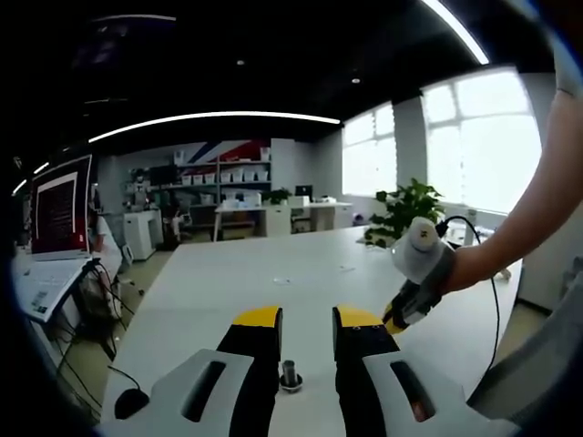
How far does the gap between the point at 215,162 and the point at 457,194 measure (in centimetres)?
597.7

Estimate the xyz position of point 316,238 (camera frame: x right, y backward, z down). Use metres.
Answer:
(0.073, -1.142, 0.098)

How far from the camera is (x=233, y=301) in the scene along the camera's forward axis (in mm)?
477

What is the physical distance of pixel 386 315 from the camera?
28.9 centimetres

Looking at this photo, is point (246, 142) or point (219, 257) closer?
point (219, 257)

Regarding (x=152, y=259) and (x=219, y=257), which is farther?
(x=152, y=259)

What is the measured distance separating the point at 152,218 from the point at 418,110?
207.08 inches

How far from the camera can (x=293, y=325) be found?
39.2 centimetres

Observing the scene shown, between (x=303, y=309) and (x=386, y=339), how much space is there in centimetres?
42.4

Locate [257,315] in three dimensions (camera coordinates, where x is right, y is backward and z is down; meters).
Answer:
(-0.026, -0.097, 0.052)

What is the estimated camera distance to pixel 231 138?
5401 millimetres

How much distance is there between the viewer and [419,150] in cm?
248.8

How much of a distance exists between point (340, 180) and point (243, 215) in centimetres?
282.4

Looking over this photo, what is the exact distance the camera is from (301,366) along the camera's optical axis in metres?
0.272

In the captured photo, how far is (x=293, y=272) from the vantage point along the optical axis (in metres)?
0.683

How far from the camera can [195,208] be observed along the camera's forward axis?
510.4 cm

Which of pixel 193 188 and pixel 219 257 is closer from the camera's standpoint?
pixel 219 257
